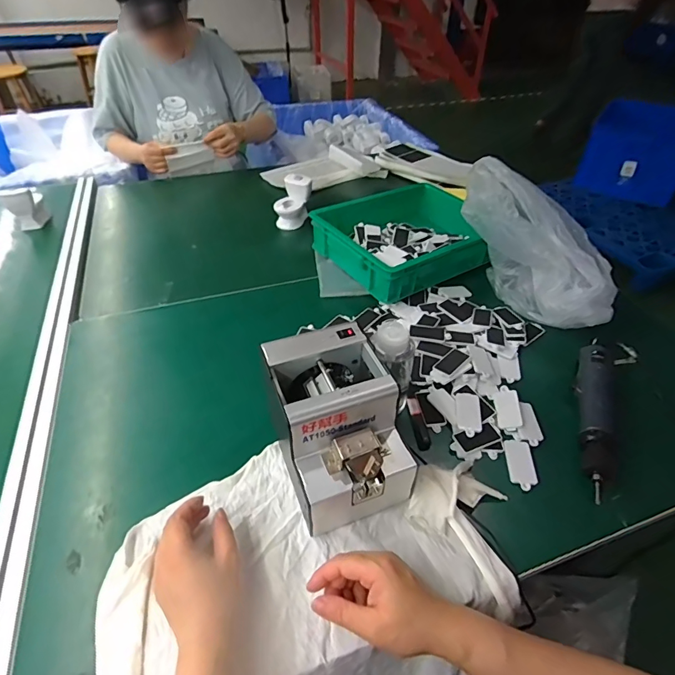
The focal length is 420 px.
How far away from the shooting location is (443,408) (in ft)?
1.948

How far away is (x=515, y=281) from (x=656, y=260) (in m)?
1.925

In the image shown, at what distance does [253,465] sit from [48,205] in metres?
0.915

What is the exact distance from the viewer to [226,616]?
1.245ft

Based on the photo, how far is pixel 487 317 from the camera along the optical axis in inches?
28.75

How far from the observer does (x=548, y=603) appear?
85.2 cm

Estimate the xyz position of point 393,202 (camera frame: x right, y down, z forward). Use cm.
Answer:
(13.7, -33.0, 103.0)

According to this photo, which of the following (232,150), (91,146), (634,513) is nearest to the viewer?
(634,513)

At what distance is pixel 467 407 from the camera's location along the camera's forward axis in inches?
23.09

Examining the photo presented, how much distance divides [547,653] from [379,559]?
0.537 feet

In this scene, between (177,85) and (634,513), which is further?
(177,85)

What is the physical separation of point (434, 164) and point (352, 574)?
1121mm

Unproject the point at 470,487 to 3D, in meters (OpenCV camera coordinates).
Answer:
(0.159, 0.179, 0.503)

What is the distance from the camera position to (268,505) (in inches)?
19.64

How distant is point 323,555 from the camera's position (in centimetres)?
45.7

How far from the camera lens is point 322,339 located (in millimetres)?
504

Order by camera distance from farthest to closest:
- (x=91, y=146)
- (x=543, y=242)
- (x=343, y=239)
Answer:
(x=91, y=146), (x=343, y=239), (x=543, y=242)

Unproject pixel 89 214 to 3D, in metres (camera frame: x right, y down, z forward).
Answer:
(-0.604, -0.299, 1.020)

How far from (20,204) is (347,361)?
0.866m

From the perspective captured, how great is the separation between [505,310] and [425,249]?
0.189m

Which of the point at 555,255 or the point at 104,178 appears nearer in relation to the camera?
the point at 555,255

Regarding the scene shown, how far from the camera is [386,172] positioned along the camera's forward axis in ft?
3.889

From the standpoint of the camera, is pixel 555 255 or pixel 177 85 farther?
pixel 177 85
